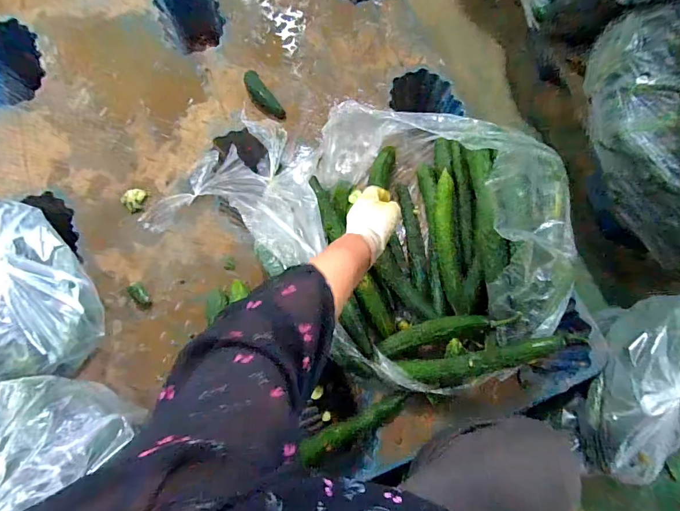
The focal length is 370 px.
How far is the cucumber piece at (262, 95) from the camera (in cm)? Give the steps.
Edge pixels: (245, 71), (283, 120)
True span ≈ 13.0 cm
Span in pixels = √((283 - 245)² + (120 - 71)²) = 62 px
Depth = focal length × true span / span in pixels = 370 × 13.0 / 62 = 77.6 cm
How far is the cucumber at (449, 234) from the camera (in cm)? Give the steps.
Edge pixels: (441, 171), (456, 315)
True span ≈ 25.3 cm
Span in pixels = √((456 - 441)² + (315 - 171)²) = 145 px
Depth = focal length × true span / span in pixels = 370 × 25.3 / 145 = 64.6 cm
